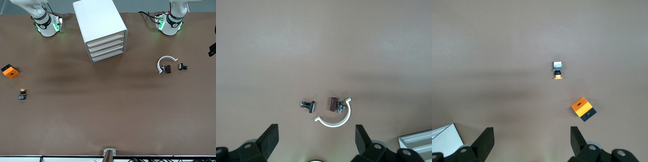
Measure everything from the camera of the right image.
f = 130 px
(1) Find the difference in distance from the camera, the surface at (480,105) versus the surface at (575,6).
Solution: Roughly 8.6 centimeters.
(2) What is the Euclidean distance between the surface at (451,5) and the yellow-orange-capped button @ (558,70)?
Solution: Roughly 52.1 centimeters.
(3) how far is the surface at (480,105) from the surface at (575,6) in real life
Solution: Roughly 61.9 centimeters.
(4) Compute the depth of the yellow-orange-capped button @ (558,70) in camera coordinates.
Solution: Roughly 56.7 centimeters.
